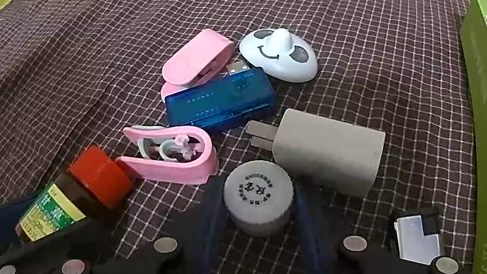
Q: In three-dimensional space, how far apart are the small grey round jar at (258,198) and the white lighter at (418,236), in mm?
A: ~64 millimetres.
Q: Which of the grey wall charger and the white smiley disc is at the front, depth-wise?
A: The grey wall charger.
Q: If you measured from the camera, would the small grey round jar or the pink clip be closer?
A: The small grey round jar.
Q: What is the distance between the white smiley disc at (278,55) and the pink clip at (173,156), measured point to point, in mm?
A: ~71 millimetres.
